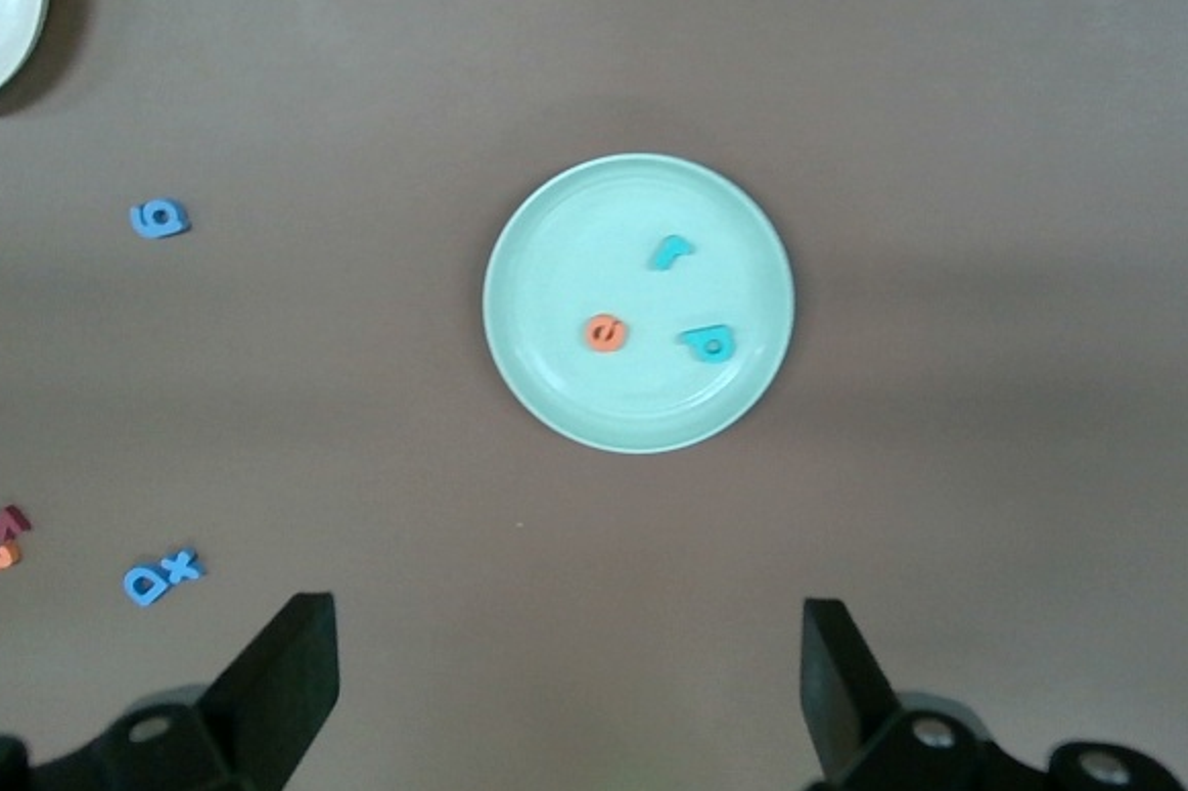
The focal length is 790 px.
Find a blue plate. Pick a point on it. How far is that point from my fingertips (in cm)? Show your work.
Where the fingertips would meet: at (576, 616), depth ~ 16.4 cm
Blue plate: at (638, 274), depth ~ 52.6 cm
Forward = object depth - fingertip depth = 52.6 - 16.4 = 36.2 cm
Right of the fingertips ~ 1.8 cm
Down from the fingertips ~ -9.5 cm
Distance = sqrt(forward**2 + right**2 + down**2) = sqrt(36.2**2 + 1.8**2 + (-9.5)**2) = 37.5 cm
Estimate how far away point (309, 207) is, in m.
0.529
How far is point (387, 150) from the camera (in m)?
0.517
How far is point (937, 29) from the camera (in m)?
0.482
